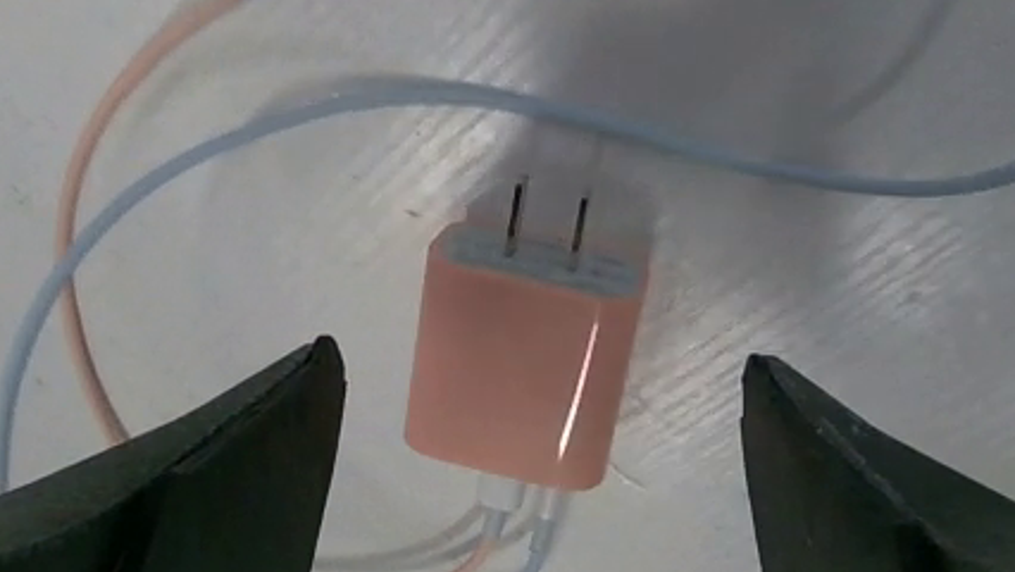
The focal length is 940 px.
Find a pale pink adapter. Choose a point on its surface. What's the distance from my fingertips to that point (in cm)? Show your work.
Where the fingertips would meet: pixel (540, 372), depth ≈ 14.9 cm
Pale pink adapter: pixel (530, 315), depth ≈ 17.0 cm
Ahead = object depth − fingertip depth = 17.0 − 14.9 = 2.1 cm
Right of the fingertips ≈ -0.3 cm
Down from the fingertips ≈ -0.8 cm
Total distance = √(ahead² + right² + down²) = √(2.1² + (-0.3)² + (-0.8)²) = 2.3 cm
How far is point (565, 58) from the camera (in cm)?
17.9
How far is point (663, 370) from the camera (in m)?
0.200
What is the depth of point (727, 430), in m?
0.202
